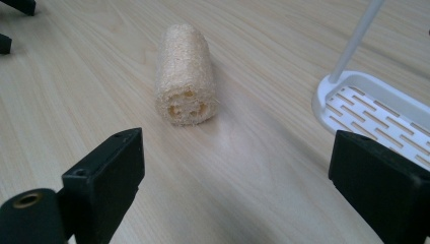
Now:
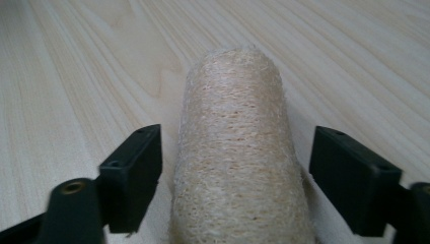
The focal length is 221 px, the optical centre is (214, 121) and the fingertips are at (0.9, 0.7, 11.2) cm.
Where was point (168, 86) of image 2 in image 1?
[149, 59]
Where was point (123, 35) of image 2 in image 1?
[119, 35]
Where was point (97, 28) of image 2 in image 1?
[102, 33]
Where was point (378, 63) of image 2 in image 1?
[267, 38]
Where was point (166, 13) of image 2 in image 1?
[146, 23]
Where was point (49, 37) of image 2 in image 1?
[72, 40]
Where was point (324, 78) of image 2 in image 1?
[238, 48]
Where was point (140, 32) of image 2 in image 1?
[130, 33]
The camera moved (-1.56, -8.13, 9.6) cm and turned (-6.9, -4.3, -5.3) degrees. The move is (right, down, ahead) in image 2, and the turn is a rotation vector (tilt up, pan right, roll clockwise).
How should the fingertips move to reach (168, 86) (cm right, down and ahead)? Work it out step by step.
Same point in image 1: (149, 59)
Lens distortion: small
Without the rotation = (149, 59) rotated by (6.9, 4.3, 5.3) degrees = (172, 25)
Parallax in y = 25 − 86 = -61 px
Pixels from centre = 25 − 121 = -96 px
Depth = (focal length × move down − pixels from centre × move ahead) / parallax = (221 × (-8.13) − (-96) × 9.6) / (-61) = (-1796.73 − (-921.6)) / (-61) = -875.13 / (-61) = 14.3 cm
Right of the camera = (x − centre x) × depth / focal length = (168 − 214) × 14.3 / 221 = -3.0 cm
Down from the camera = (y − centre y) × depth / focal length = (86 − 121) × 14.3 / 221 = -2.3 cm
Offset = (right, down, depth) − fingertips = (-3.0, -2.3, 14.3) − (0.9, 0.7, 11.2) = (-3.9, -3.0, 3.1) cm
Is that point where the fingertips would close? no
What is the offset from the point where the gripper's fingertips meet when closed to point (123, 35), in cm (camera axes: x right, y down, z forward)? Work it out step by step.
Same point in image 1: (119, 35)
Lens distortion: small
Without the rotation = (119, 35) rotated by (6.9, 4.3, 5.3) degrees = (143, -2)
Parallax in y = -2 − 35 = -37 px
Pixels from centre = -2 − 121 = -123 px
Depth = (focal length × move down − pixels from centre × move ahead) / parallax = (221 × (-8.13) − (-123) × 9.6) / (-37) = (-1796.73 − (-1180.8)) / (-37) = -615.93 / (-37) = 16.6 cm
Right of the camera = (x − centre x) × depth / focal length = (123 − 214) × 16.6 / 221 = -6.8 cm
Down from the camera = (y − centre y) × depth / focal length = (35 − 121) × 16.6 / 221 = -6.5 cm
Offset = (right, down, depth) − fingertips = (-6.8, -6.5, 16.6) − (0.9, 0.7, 11.2) = (-7.7, -7.2, 5.4) cm
Is that point where the fingertips would close? no
